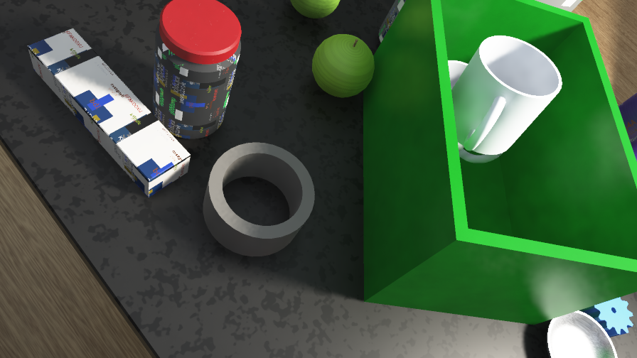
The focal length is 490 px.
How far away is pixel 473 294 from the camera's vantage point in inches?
17.70

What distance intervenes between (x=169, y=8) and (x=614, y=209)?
0.435m

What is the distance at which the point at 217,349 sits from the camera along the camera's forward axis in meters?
0.422

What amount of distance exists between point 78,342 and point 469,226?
802mm

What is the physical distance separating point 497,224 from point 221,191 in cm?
33.4

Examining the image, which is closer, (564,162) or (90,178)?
(90,178)

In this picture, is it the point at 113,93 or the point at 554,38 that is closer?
the point at 113,93

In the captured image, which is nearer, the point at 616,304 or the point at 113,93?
the point at 113,93

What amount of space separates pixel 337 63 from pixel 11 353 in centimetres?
83.8

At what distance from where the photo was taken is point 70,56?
0.471 m

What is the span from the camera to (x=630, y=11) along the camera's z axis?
228.9cm

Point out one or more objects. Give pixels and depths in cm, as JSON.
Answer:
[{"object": "mug", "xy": [493, 93], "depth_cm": 42.1}, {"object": "box", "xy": [109, 111], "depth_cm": 45.7}, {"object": "jar", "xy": [194, 66], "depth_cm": 41.3}]

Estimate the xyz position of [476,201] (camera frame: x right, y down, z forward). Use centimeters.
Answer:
(19.0, 2.7, 58.8)

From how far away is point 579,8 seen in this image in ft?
7.069

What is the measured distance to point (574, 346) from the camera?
53.2 cm

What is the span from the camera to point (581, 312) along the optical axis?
53.6 centimetres

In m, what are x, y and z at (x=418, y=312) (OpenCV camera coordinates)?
(0.102, 0.137, 0.498)

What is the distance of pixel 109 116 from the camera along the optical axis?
454 millimetres
